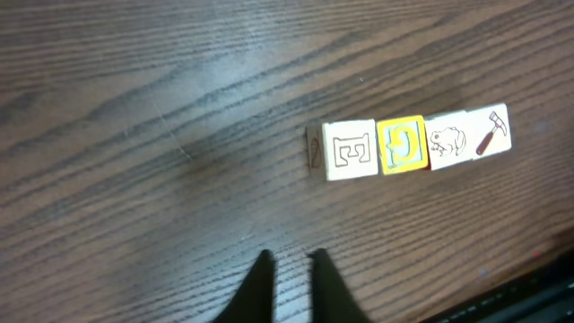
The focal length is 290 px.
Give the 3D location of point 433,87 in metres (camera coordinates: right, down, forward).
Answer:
(0.099, -0.050, 0.196)

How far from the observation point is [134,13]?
0.494ft

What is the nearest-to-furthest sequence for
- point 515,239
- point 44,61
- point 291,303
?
1. point 44,61
2. point 291,303
3. point 515,239

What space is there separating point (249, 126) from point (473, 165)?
0.16m

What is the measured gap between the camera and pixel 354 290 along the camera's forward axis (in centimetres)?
19.1

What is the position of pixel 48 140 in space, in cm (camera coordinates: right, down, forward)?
(-12.0, -1.1, 14.5)

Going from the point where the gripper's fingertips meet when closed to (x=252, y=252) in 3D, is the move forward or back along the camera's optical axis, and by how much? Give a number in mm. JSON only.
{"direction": "forward", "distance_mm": 78}

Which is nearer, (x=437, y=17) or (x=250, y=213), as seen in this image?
(x=250, y=213)

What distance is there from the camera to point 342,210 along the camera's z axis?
0.19 meters

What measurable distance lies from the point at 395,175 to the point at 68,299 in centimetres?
20.2

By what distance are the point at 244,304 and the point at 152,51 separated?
14.2cm

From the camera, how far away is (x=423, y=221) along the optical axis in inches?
7.91

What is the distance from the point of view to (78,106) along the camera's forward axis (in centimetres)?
14.7

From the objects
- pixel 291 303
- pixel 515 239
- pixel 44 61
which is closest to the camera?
pixel 44 61

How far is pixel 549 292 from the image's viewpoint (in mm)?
211

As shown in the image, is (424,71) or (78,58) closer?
(78,58)

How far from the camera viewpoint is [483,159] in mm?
210

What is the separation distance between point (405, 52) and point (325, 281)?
0.17 meters

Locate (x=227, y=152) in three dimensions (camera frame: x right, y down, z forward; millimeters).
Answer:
(-34, -5, 166)

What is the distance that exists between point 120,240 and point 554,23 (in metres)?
0.33

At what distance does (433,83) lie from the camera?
19.6cm

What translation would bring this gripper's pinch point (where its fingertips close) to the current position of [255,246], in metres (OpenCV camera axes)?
(-0.018, 0.016, 0.078)

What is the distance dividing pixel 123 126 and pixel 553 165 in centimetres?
30.5

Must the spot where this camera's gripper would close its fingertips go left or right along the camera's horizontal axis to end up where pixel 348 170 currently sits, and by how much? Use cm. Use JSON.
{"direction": "right", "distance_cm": 3.3}

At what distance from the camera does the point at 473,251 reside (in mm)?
213

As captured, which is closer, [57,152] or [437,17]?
[57,152]

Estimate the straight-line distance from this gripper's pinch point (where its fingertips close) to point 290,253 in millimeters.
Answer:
87
